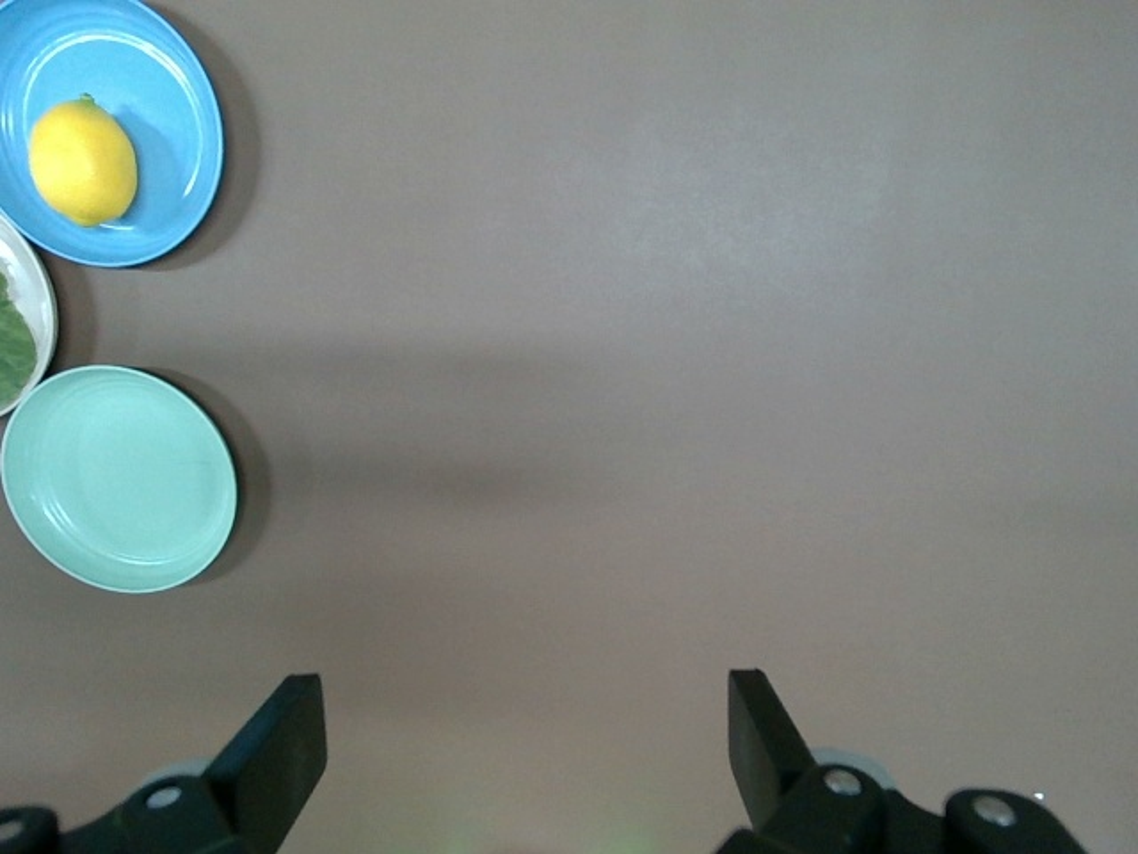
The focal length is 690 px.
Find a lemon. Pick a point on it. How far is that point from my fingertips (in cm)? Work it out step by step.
Where the fingertips would meet: at (528, 680), depth ≈ 16.4 cm
Lemon: at (80, 152), depth ≈ 47.7 cm
Forward = object depth − fingertip depth = 47.7 − 16.4 = 31.3 cm
Right of the fingertips ≈ -33.4 cm
Down from the fingertips ≈ -25.4 cm
Distance = √(forward² + right² + down²) = √(31.3² + (-33.4)² + (-25.4)²) = 52.3 cm
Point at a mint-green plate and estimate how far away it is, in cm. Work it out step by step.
Location: (120, 479)
Opposite edges: (32, 391), (208, 567)
Size in pixels = √((208 − 32)² + (567 − 391)²) = 249 px
True size ≈ 19.9 cm
Depth = focal length × true size / size in pixels = 690 × 19.9 / 249 = 55.1 cm
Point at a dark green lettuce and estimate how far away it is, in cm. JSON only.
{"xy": [18, 346], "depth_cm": 55.8}
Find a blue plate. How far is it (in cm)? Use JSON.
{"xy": [116, 52], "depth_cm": 51.4}
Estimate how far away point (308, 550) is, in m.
0.601
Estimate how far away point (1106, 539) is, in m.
0.574
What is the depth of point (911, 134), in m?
0.513
